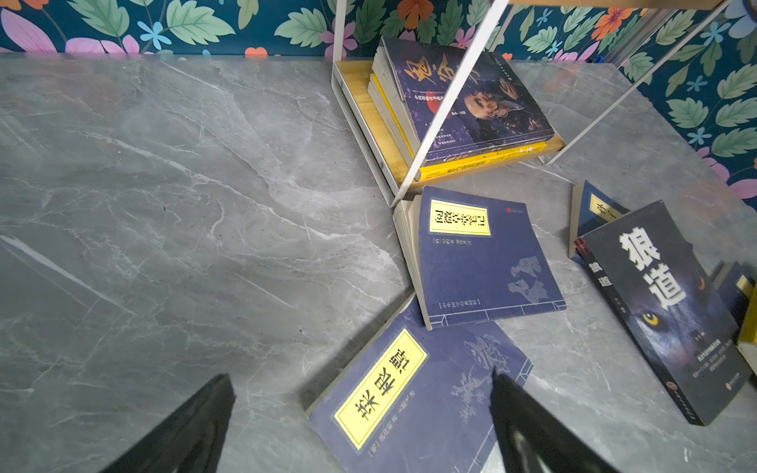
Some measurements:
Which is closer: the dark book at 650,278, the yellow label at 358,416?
the yellow label

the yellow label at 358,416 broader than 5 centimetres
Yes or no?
no

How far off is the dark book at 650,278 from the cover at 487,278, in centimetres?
22.5 centimetres

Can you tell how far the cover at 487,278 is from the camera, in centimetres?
28.1 centimetres

